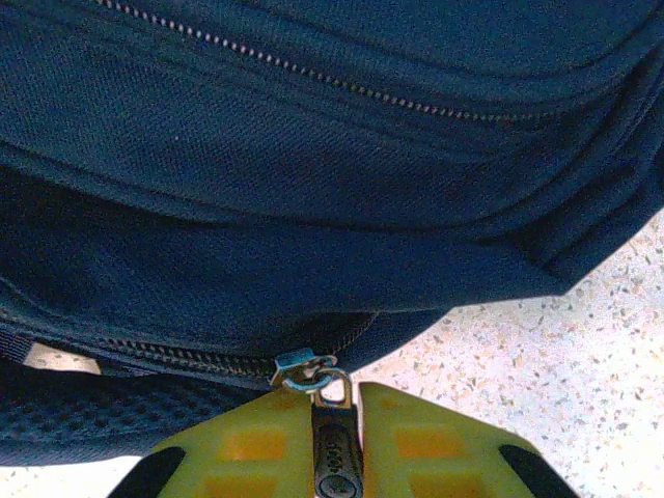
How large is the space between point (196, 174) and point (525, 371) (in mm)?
136

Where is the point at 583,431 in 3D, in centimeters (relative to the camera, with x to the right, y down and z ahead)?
(9.5, 6.8, 15.3)

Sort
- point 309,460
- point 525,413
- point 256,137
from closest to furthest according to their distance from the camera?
1. point 309,460
2. point 256,137
3. point 525,413

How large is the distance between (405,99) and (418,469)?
6.5 centimetres

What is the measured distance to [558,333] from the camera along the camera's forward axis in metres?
0.153

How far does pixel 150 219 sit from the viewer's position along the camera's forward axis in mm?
92

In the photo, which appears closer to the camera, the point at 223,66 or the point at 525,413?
the point at 223,66

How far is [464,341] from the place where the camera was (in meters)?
0.152

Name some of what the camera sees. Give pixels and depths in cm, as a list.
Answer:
- metal slider (301, 365): 8.7 cm

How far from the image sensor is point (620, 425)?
6.05 inches

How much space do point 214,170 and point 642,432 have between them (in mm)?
181

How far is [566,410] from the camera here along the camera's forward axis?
153 millimetres

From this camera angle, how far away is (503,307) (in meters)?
0.152

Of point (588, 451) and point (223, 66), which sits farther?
point (588, 451)

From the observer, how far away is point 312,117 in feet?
0.262

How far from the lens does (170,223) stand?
0.093 meters

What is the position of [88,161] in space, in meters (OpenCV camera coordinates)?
(-0.050, -0.019, 0.082)
